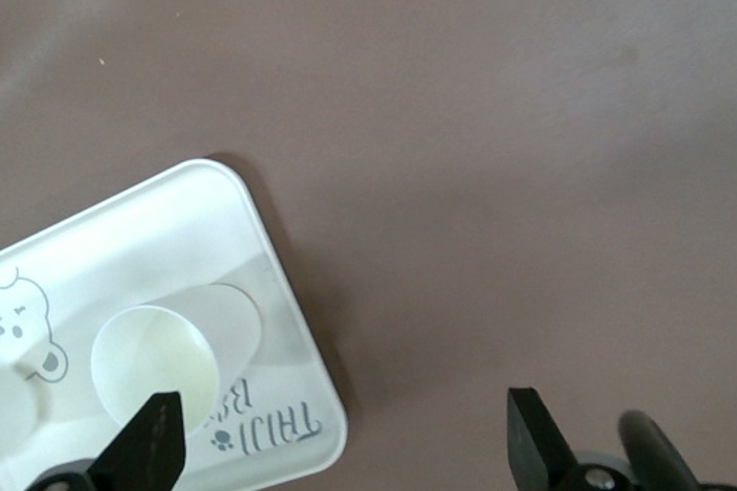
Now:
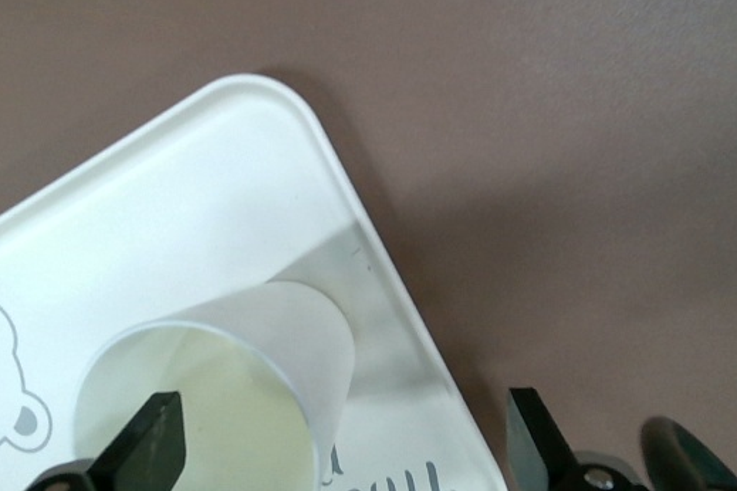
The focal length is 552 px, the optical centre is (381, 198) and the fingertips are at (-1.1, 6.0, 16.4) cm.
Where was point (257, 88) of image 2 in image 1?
[211, 167]
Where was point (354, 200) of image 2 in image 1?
[265, 241]
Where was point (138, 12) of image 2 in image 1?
[141, 107]
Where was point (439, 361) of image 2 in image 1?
[312, 341]
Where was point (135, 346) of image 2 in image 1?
[126, 320]
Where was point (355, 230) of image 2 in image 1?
[265, 257]
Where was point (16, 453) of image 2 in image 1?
[42, 382]
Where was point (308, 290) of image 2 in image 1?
[234, 290]
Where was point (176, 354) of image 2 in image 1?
[150, 325]
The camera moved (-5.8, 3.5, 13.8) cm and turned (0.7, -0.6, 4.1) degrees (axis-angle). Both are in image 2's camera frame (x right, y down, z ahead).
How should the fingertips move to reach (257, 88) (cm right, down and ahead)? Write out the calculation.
In image 1: (211, 167)
Lens distortion: small
Corrected for the turn = (211, 167) rotated by (-0.7, 0.6, -4.1) degrees = (216, 186)
Parallax in y = 186 - 88 = 98 px
Pixels from centre = 186 - 198 = -12 px
Depth = (focal length * move down - pixels from centre * move ahead) / parallax = (552 * 3.5 - (-12) * 13.8) / 98 = (1932 - (-165.6)) / 98 = 2097.6 / 98 = 21.4 cm
Right of the camera = (x - centre x) * depth / focal length = (257 - 381) * 21.4 / 552 = -4.8 cm
Down from the camera = (y - centre y) * depth / focal length = (88 - 198) * 21.4 / 552 = -4.3 cm
Offset = (right, down, depth) - fingertips = (-4.8, -4.3, 21.4) - (-1.1, 6.0, 16.4) = (-3.7, -10.3, 5.0) cm
Between the fingers? no
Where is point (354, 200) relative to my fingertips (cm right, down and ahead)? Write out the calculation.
In image 1: (265, 241)
Lens distortion: small
Corrected for the turn = (265, 241) rotated by (-0.7, 0.6, -4.1) degrees = (274, 256)
Parallax in x = 274 - 354 = -80 px
Pixels from centre = 274 - 381 = -107 px
Depth = (focal length * move right - pixels from centre * move ahead) / parallax = (552 * (-5.8) - (-107) * 13.8) / (-80) = (-3201.6 - (-1476.6)) / (-80) = -1725 / (-80) = 21.6 cm
Right of the camera = (x - centre x) * depth / focal length = (354 - 381) * 21.6 / 552 = -1.1 cm
Down from the camera = (y - centre y) * depth / focal length = (200 - 198) * 21.6 / 552 = 0.1 cm
Offset = (right, down, depth) - fingertips = (-1.1, 0.1, 21.6) - (-1.1, 6.0, 16.4) = (0.0, -5.9, 5.2) cm
Between the fingers? no
